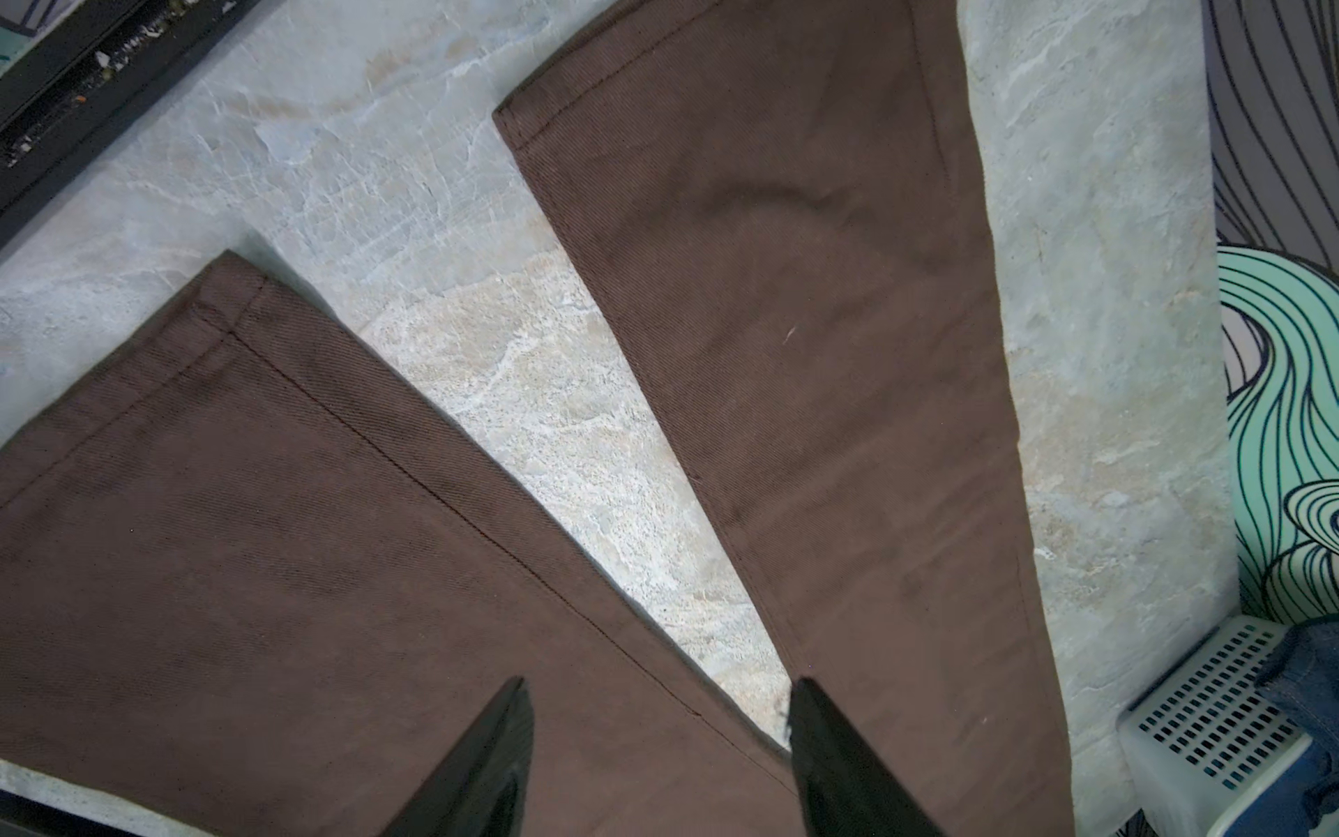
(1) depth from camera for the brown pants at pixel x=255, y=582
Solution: 21.3 centimetres
